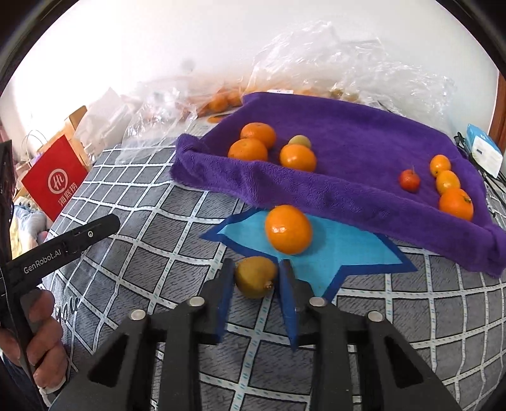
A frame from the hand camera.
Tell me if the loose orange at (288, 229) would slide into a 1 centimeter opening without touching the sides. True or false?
False
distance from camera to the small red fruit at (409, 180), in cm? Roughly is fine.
15
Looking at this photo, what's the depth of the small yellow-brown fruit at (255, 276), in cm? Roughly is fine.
11
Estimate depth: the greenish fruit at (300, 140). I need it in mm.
190
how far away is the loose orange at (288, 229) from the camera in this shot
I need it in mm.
123
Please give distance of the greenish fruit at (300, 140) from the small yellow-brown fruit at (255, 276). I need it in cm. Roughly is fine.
15
